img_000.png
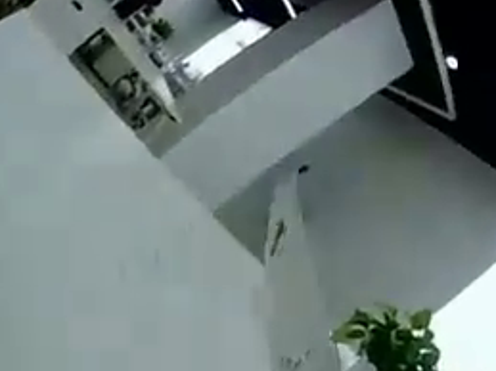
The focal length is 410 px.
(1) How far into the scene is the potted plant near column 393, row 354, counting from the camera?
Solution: About 1.12 m.
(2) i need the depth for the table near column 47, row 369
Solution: About 0.28 m.
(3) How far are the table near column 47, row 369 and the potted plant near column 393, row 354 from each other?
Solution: About 1.11 m.
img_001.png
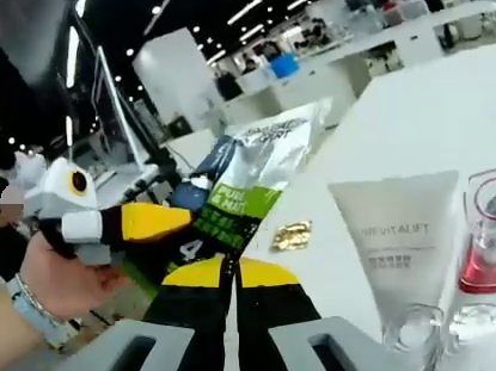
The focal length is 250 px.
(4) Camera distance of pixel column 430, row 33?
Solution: About 1.40 m.
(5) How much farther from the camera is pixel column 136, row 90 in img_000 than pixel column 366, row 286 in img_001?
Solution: 4.30 m.
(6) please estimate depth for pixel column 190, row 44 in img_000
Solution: About 5.34 m.
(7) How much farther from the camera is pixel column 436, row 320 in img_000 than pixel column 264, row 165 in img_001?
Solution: 2.22 m.
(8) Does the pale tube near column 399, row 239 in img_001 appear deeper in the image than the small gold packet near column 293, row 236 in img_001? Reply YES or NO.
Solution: NO.
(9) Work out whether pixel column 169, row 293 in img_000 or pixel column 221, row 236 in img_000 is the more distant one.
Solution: Pixel column 221, row 236 in img_000.
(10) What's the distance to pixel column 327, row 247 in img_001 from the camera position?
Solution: About 0.34 m.
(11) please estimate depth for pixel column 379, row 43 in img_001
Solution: About 1.82 m.
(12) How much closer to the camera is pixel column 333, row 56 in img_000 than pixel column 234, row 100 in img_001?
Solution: 0.65 m.
